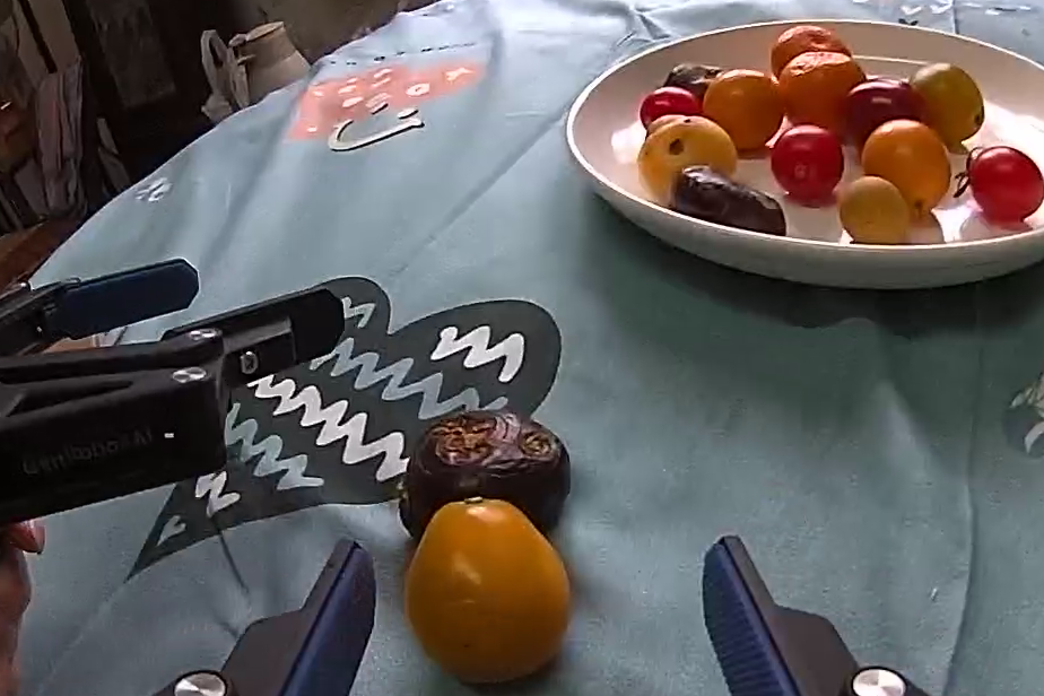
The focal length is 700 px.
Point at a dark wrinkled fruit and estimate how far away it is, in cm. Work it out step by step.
Position in the image: (480, 452)
Edge pixels: (403, 477), (570, 468)
Size in pixels = sqrt((570 - 403)^2 + (477 - 468)^2) = 167 px
Physical size ≈ 4.5 cm
Depth = focal length * physical size / size in pixels = 700 * 4.5 / 167 = 18.9 cm
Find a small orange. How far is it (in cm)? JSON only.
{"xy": [744, 101], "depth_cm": 28.4}
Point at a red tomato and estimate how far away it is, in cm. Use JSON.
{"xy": [1007, 182], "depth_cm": 21.0}
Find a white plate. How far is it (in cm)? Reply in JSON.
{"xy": [1038, 111], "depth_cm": 25.8}
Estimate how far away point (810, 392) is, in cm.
19.5
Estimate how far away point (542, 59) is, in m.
0.451
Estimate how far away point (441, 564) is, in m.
0.147
